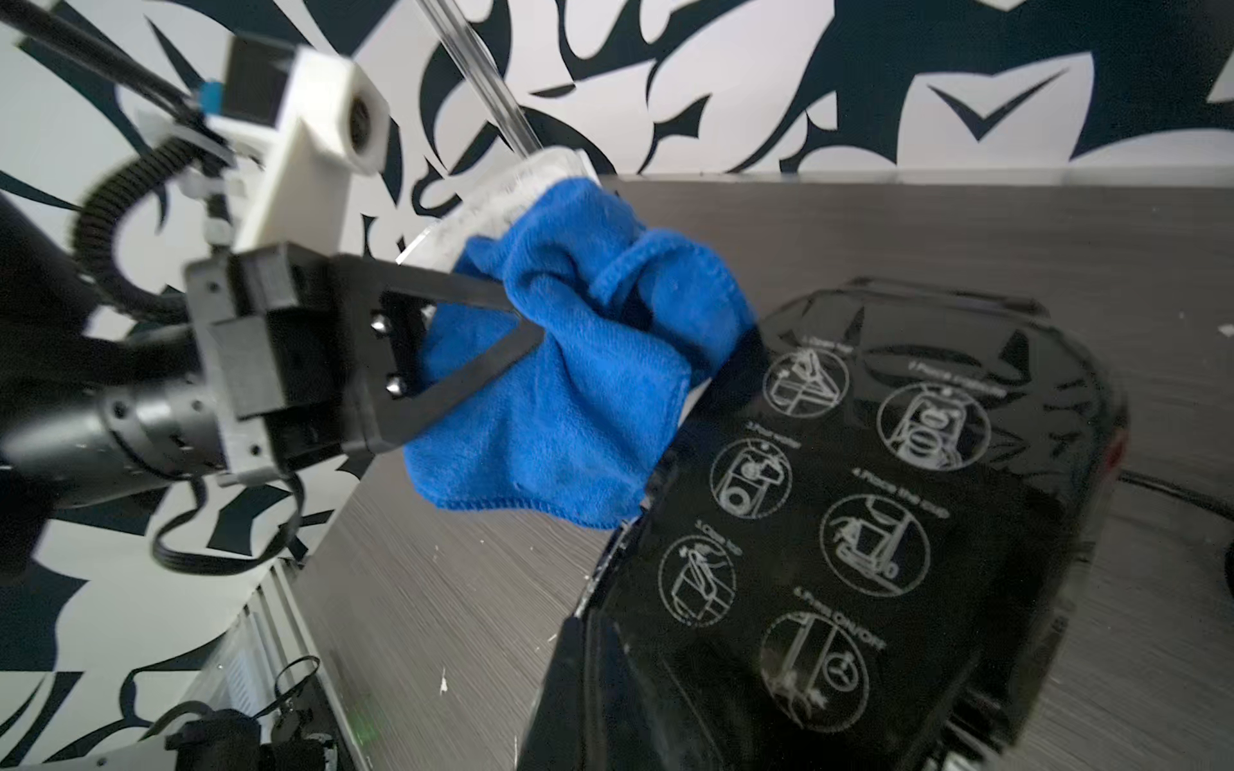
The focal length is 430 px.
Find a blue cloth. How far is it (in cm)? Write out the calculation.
Pixel: (554, 443)
Opposite edges: (479, 508), (643, 226)
Apparent size = sqrt((643 - 479)^2 + (508 - 226)^2) = 326 px
True size: about 11.6 cm
Distance from the camera = focal length * true size / apparent size = 430 * 11.6 / 326 = 15.3 cm
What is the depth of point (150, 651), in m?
0.578
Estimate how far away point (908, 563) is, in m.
0.096
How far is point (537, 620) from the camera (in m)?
0.401
